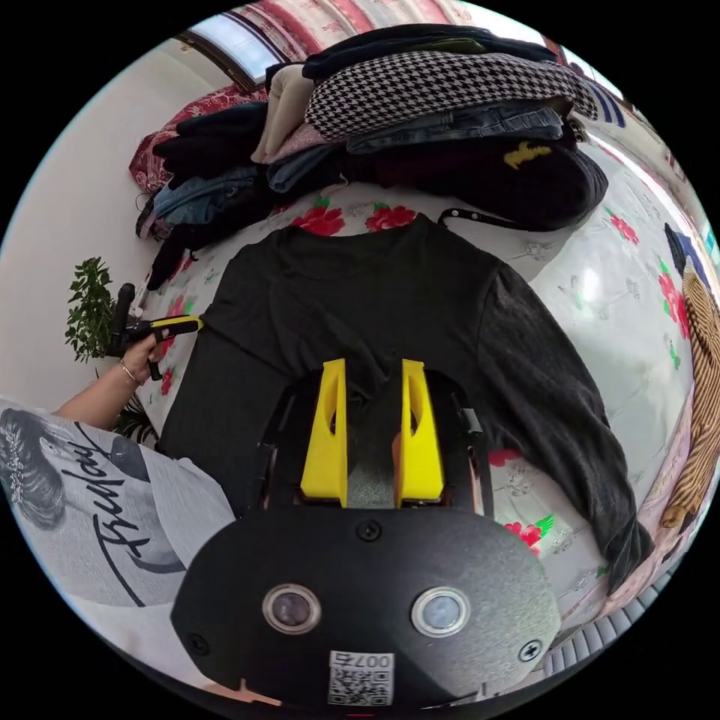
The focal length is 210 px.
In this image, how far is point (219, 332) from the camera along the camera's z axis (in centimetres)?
36.3

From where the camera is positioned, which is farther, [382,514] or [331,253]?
[331,253]

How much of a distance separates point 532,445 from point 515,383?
0.07 meters

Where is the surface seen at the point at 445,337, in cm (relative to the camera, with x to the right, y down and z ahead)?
(9.4, -3.0, 21.9)

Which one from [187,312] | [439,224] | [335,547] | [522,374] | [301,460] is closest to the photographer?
[335,547]

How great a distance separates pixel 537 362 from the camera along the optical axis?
17.7cm

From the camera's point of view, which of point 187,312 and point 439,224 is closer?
point 439,224

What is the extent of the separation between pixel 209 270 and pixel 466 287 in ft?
2.17

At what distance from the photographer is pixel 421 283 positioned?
24.8 centimetres

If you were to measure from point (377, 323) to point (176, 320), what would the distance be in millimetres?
424

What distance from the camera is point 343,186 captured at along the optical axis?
1.213 ft

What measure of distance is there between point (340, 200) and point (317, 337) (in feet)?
1.05

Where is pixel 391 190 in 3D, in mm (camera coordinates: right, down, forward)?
(62, -335, 319)

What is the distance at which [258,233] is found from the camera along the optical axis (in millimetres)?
442

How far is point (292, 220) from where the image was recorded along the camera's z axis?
0.40 metres

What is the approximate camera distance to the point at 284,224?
0.41 metres

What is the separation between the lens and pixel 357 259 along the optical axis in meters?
0.30

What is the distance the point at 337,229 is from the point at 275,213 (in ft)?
0.85

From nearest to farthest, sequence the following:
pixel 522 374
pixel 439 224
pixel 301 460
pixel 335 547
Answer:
pixel 335 547 < pixel 301 460 < pixel 522 374 < pixel 439 224

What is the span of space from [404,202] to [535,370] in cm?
33.6

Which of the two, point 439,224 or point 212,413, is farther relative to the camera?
point 212,413

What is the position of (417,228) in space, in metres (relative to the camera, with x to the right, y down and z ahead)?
(0.085, -0.201, 0.264)

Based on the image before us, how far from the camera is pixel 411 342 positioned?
22.9cm
